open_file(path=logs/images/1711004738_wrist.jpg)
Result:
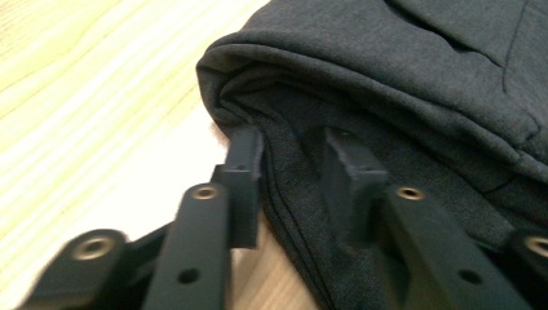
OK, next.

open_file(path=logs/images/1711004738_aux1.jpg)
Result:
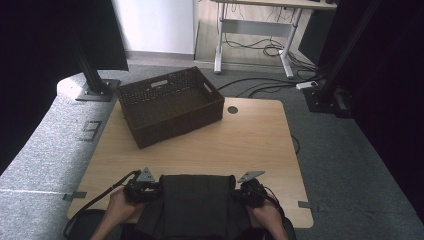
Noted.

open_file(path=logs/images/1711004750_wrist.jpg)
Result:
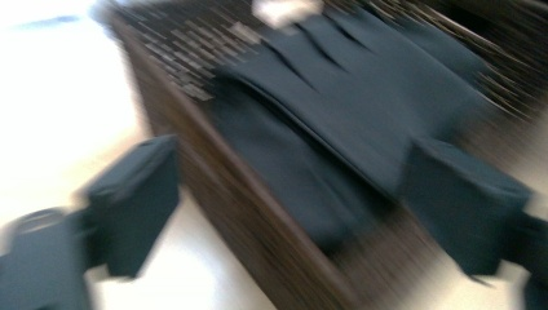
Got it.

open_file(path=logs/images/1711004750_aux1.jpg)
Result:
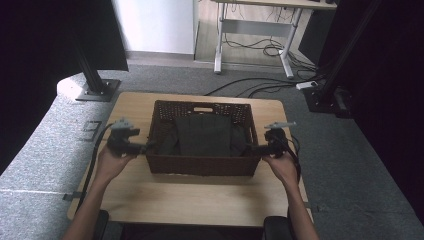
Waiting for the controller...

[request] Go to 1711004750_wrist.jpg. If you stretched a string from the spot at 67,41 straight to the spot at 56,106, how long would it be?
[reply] Straight line: 122 mm.
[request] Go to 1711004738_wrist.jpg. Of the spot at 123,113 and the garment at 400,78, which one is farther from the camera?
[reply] It would be the spot at 123,113.
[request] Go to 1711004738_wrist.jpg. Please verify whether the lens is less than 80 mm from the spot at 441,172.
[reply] nope
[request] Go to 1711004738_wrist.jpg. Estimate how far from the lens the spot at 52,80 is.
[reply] It's roughly 134 mm from the lens.
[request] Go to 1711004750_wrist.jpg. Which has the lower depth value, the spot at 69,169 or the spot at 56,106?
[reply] The spot at 69,169, it seems.
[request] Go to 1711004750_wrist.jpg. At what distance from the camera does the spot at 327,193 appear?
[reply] Close to 222 mm.
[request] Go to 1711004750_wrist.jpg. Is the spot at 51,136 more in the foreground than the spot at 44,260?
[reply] nope
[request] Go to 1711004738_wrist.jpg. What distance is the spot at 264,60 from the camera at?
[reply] 93 mm from the camera.
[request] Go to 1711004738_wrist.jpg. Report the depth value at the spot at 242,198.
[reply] Looks like 77 mm.
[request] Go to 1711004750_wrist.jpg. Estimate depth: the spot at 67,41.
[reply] The spot at 67,41 sits about 366 mm away.
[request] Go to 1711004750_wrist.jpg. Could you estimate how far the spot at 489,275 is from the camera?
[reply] Maybe 67 mm.
